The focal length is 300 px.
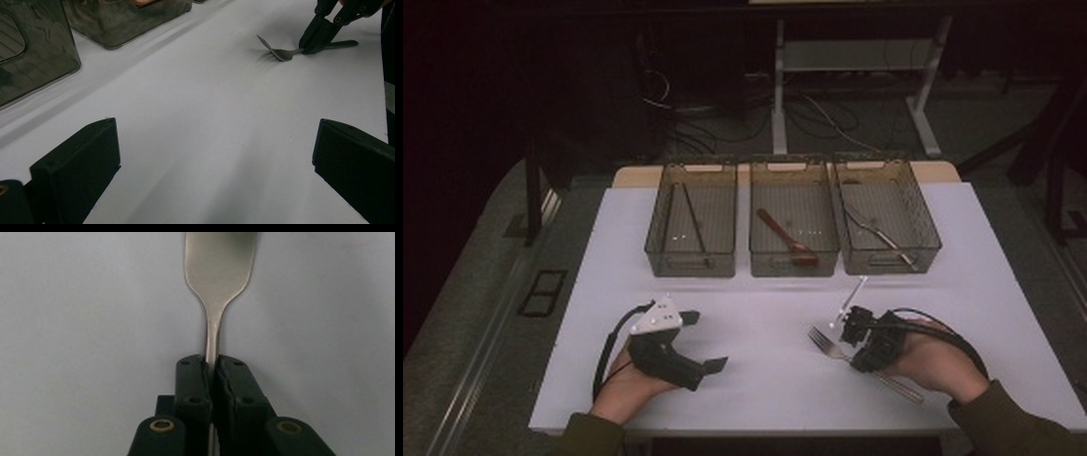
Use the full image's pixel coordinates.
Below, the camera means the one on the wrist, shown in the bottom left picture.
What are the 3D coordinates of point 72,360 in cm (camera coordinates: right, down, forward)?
(-4.5, 0.6, 10.4)

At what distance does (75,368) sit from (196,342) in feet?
0.15

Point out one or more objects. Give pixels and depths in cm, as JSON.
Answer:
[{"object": "fork", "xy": [223, 261], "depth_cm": 10.2}]

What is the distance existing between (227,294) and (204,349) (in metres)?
0.02

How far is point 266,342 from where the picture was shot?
105mm

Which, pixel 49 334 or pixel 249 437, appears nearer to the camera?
pixel 249 437

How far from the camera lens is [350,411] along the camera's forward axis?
0.353 ft

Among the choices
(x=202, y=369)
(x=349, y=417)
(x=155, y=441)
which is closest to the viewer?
(x=155, y=441)

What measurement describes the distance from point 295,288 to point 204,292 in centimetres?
3.1

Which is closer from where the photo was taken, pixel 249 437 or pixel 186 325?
pixel 249 437

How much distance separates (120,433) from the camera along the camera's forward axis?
0.11 m

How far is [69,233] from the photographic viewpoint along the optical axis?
10.1 cm

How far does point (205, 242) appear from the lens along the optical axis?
0.10m

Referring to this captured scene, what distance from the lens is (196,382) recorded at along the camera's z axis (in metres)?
0.08

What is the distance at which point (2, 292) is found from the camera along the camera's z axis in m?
0.10

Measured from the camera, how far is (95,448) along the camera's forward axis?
10.7 cm

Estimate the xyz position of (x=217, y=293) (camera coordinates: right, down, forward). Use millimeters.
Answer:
(7, -17, 103)

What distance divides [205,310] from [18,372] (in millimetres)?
72
